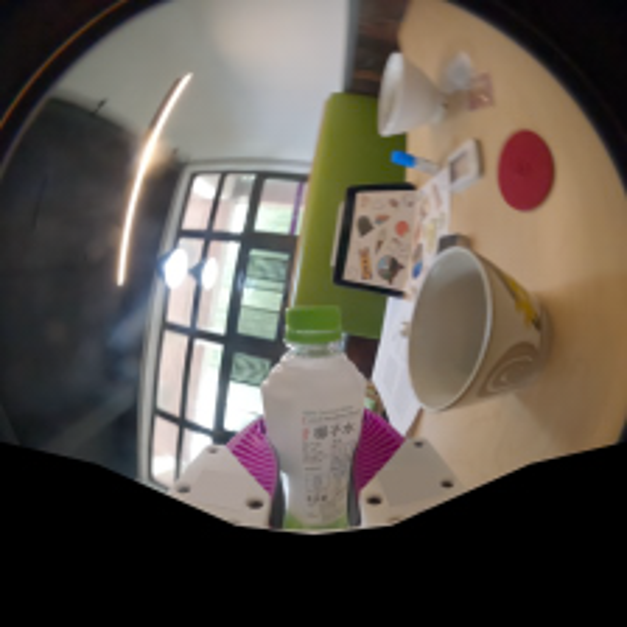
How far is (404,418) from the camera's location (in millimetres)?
340

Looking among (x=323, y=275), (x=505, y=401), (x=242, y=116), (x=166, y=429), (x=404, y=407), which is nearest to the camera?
(x=505, y=401)

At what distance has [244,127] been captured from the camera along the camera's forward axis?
5.959ft

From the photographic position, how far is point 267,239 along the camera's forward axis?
9.699 feet

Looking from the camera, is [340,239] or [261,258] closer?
[340,239]

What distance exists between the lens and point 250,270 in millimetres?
2982

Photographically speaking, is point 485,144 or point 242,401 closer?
point 485,144

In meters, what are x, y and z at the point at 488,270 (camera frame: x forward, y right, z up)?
(0.100, 0.088, 0.022)

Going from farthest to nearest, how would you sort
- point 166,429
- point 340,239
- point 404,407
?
point 166,429, point 340,239, point 404,407

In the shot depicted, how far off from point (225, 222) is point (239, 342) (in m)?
1.605

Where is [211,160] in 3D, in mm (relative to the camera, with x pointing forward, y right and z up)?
(2616, -1381, 2043)

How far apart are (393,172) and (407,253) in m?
0.782

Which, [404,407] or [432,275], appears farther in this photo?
[404,407]

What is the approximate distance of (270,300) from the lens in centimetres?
299.5

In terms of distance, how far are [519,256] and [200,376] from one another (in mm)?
3449

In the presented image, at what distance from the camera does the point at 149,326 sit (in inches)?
110.08

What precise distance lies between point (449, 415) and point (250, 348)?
116.76 inches

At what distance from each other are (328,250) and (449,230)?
806mm

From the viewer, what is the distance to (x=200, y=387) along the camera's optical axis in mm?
2981

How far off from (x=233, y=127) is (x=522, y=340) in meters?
2.675

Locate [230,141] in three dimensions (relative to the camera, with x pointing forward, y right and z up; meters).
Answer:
(2.107, -0.922, 1.904)

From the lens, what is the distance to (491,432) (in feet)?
0.479

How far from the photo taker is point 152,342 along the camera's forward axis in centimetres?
284.7
